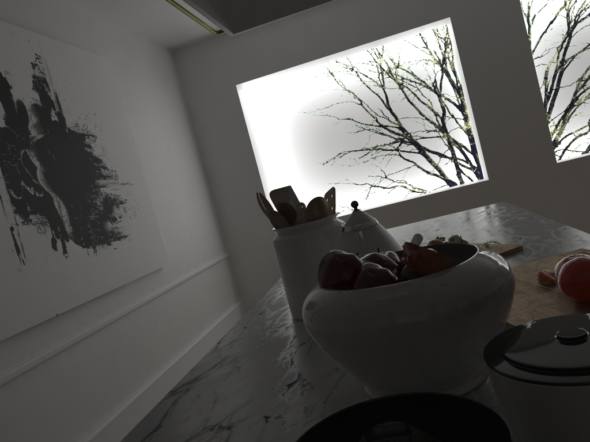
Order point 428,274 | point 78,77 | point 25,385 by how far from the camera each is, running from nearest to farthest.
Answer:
1. point 428,274
2. point 25,385
3. point 78,77

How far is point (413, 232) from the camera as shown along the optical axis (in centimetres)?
200

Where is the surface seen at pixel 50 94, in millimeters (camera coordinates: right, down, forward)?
(-1188, -617, 2482)

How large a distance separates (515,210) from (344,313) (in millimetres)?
1508

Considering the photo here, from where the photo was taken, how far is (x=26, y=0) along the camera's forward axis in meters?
2.54

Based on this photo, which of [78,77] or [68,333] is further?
[78,77]

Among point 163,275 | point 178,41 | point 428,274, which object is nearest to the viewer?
point 428,274

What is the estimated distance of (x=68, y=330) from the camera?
7.44 feet

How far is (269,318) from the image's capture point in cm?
123

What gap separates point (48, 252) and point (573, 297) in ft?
6.83

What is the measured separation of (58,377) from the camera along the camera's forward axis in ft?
7.02

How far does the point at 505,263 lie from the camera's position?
2.01ft

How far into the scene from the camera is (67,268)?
2.29m

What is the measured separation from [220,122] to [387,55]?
4.99ft

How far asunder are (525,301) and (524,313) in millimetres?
58

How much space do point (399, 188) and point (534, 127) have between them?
116 centimetres

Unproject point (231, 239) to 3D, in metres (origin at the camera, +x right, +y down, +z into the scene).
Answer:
(-0.54, 0.15, 4.36)

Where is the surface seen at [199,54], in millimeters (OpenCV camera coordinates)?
(-793, -1380, 4226)

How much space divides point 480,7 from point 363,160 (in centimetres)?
147

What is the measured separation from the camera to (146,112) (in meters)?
3.53

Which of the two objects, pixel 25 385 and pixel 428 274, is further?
pixel 25 385

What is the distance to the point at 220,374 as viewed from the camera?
2.98 ft

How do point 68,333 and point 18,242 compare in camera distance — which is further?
point 68,333
